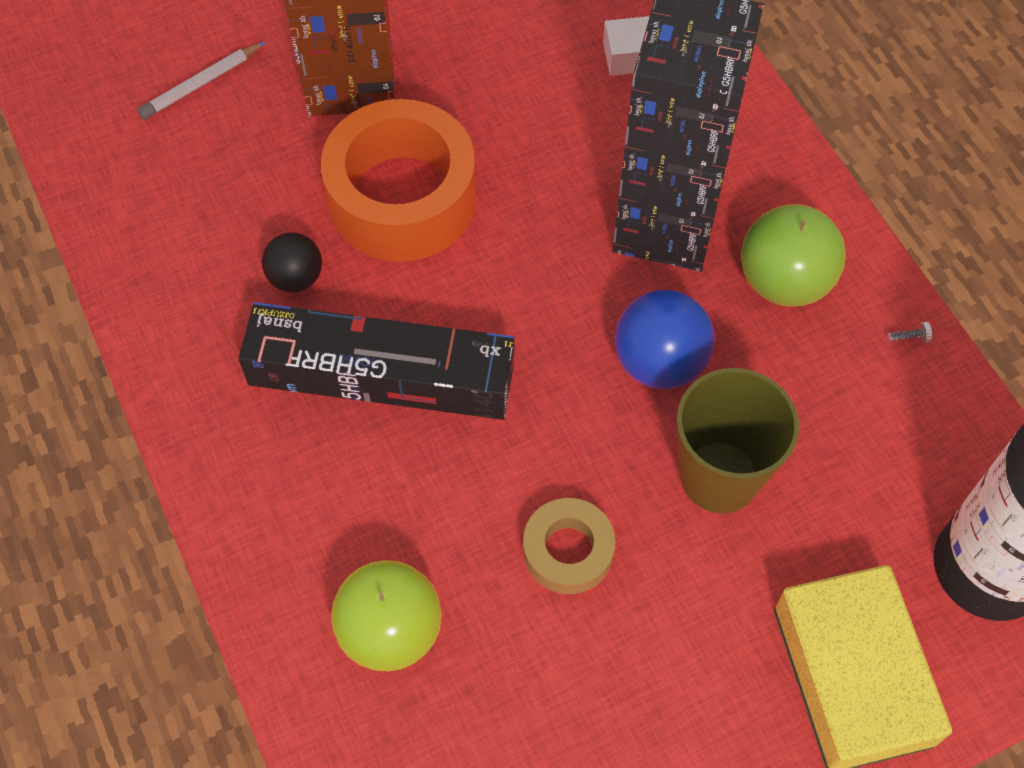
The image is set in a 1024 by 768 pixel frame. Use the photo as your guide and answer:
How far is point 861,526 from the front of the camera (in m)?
0.927

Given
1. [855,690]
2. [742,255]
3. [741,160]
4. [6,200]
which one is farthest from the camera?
[6,200]

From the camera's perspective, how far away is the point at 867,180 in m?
1.899

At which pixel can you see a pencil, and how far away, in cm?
[196,81], 108.6 cm

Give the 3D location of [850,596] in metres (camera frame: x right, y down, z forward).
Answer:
(0.210, 0.132, 0.864)

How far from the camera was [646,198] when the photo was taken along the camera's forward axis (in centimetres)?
95.4

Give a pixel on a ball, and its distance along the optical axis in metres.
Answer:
(664, 339), 0.919 metres

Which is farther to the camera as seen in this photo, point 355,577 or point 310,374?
point 310,374

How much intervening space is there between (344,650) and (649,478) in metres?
0.237

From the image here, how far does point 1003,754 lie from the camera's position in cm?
154.7

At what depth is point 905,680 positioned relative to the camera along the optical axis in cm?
84.0

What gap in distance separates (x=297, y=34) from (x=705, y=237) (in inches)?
12.82

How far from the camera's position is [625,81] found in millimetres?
1097

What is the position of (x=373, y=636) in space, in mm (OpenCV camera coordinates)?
(-83, 151, 835)

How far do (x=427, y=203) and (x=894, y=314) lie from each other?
13.55 inches

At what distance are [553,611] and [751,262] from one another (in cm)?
27.9

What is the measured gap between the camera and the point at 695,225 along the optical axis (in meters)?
0.967

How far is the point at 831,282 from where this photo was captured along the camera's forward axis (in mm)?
966

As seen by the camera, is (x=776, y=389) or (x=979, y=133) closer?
(x=776, y=389)
